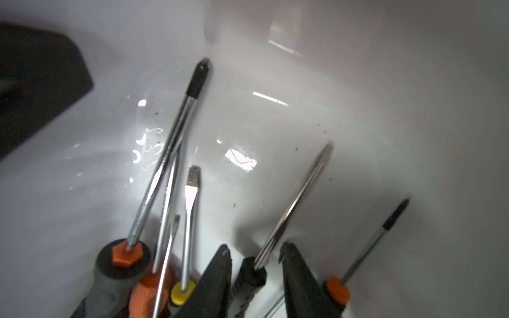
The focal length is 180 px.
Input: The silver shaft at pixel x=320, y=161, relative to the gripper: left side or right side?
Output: right
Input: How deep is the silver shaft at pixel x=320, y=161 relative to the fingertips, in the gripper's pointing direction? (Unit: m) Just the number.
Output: 0.013
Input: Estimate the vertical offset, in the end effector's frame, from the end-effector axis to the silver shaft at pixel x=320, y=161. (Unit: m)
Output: up by 0.047
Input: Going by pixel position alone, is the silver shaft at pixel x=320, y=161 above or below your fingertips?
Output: above
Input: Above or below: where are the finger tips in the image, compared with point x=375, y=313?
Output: above
